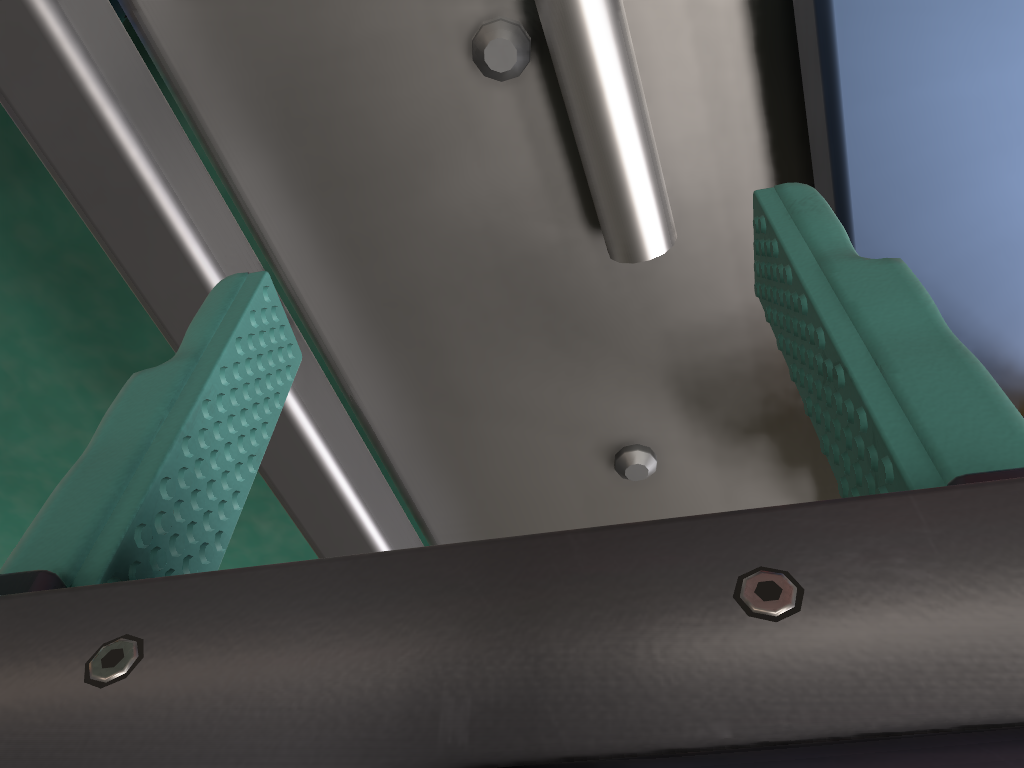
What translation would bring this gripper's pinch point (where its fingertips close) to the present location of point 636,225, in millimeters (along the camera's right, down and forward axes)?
(47, -40, 158)

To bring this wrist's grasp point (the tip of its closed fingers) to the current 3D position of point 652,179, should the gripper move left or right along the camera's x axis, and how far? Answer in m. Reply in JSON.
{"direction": "right", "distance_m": 0.052}

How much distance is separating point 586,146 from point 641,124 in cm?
2.1

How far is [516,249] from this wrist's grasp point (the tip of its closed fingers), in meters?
0.201

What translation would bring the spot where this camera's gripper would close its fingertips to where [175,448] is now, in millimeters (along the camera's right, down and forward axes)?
(-45, 28, -39)

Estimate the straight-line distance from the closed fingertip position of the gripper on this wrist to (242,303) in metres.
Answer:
0.047

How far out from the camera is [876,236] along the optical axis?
29.5 cm

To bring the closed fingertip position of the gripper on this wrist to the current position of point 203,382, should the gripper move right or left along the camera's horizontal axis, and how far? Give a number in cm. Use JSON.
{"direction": "left", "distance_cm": 4.6}

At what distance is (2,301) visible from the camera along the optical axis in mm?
1414

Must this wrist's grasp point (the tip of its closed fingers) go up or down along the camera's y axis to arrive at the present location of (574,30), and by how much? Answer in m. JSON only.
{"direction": "up", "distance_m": 0.095}

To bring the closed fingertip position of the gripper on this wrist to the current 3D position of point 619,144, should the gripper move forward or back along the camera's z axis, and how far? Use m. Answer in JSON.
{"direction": "forward", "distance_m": 0.139}

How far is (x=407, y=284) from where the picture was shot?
1.186 ft

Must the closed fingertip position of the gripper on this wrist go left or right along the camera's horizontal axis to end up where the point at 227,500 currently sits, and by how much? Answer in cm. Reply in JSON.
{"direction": "left", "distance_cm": 4.3}

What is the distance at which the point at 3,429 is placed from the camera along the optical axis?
1.596 m

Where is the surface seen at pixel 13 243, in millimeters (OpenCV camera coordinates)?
(-809, -228, 1344)

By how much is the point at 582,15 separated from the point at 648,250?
0.089 meters

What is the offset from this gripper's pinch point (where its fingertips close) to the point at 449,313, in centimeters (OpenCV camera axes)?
(-2.8, -1.2, 21.8)

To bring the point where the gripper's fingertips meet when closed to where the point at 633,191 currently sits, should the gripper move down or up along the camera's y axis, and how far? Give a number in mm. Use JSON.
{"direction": "up", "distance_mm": 51}

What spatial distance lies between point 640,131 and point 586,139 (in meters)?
0.019

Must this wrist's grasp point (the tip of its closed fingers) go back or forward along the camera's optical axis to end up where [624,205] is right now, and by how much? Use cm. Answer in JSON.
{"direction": "forward", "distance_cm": 15.4}
